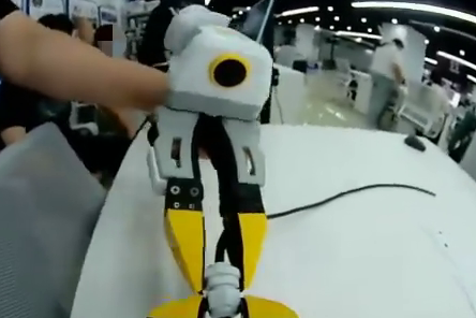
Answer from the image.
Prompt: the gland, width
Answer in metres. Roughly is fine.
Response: ~0.02 m

